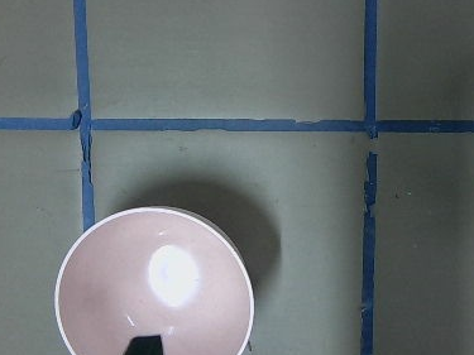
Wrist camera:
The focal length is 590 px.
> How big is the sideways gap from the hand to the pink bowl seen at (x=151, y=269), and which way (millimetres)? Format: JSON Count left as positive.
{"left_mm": 136}
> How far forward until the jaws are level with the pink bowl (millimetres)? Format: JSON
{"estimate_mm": 329}
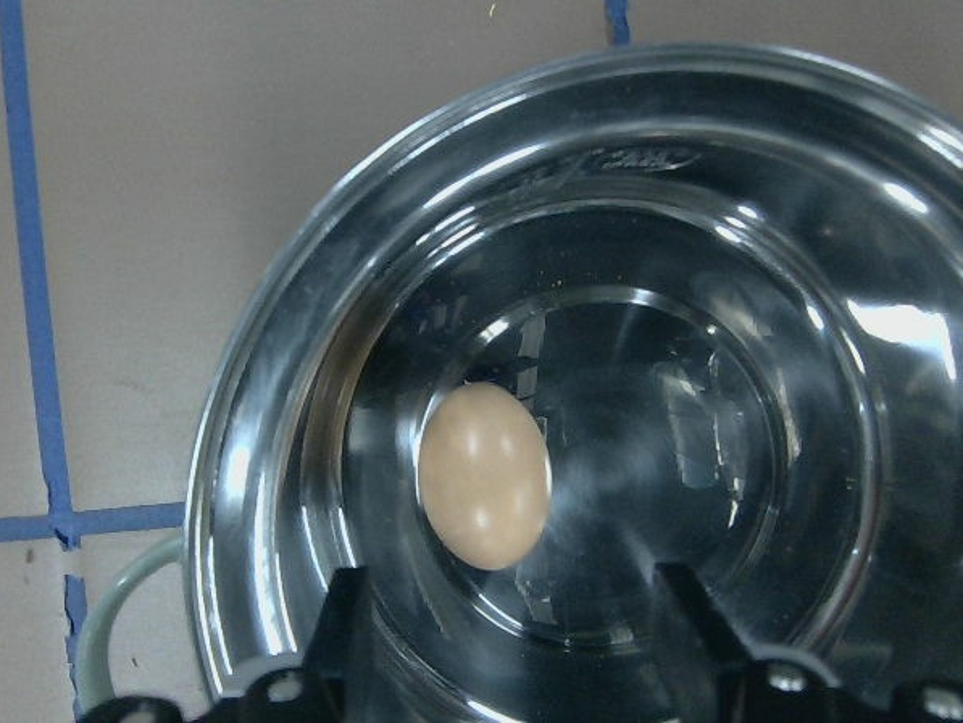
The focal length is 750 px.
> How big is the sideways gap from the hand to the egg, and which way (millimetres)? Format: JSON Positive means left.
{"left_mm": 2}
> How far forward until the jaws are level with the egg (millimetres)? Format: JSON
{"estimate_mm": 87}
